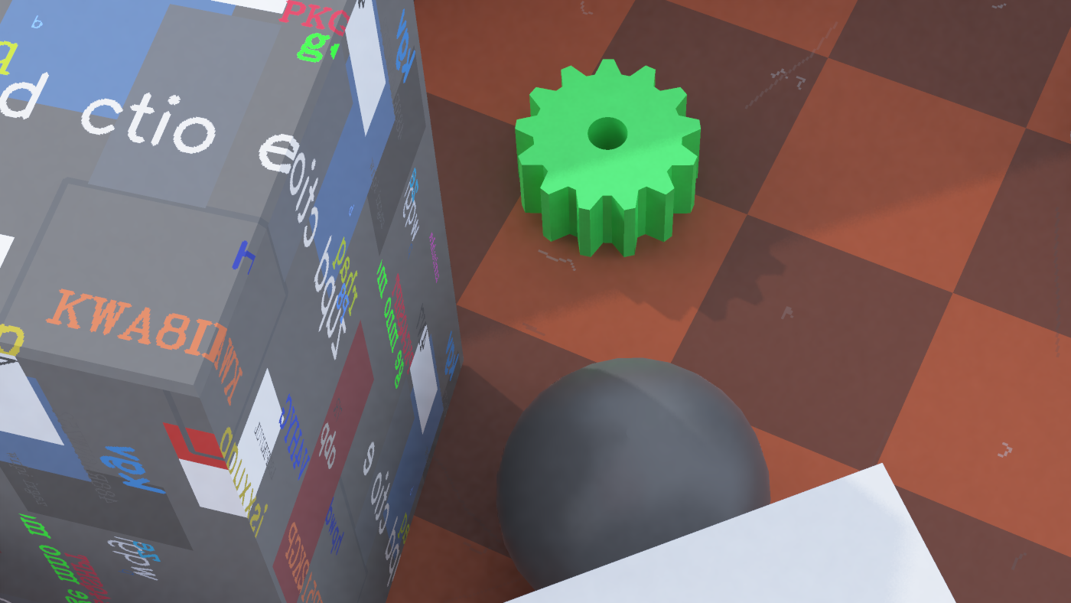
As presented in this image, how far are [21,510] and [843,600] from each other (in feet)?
0.324

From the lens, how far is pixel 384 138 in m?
0.236

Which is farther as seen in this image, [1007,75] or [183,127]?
[1007,75]

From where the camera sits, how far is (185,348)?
0.189m

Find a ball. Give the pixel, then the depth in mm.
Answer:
(623,467), 261 mm

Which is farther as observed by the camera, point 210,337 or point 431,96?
point 431,96

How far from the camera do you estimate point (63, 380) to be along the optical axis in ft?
0.631

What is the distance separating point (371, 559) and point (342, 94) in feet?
0.287

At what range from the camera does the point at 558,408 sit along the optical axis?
270 millimetres

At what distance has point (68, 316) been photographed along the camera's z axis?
191 millimetres

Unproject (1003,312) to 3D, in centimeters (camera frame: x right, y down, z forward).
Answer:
(7.7, 0.2, 31.6)

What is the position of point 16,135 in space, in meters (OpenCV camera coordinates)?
(-0.055, -0.018, 0.203)

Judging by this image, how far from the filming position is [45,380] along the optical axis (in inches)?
7.62

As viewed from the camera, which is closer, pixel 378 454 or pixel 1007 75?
pixel 378 454

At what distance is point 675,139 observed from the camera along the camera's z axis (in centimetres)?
31.8

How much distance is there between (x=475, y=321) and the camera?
0.319 metres

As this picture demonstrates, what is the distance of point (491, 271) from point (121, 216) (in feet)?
0.430
